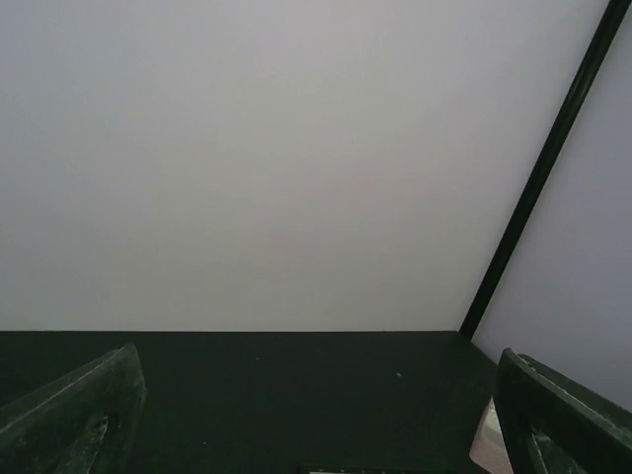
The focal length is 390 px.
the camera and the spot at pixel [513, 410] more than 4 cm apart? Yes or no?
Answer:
yes
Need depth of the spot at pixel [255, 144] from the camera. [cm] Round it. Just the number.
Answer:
68
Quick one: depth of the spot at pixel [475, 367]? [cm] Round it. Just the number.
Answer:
91
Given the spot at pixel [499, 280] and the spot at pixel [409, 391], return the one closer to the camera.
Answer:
spot at pixel [409, 391]
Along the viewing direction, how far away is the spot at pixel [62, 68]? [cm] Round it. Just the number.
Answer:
54
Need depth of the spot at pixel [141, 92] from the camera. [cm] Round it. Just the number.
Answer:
59
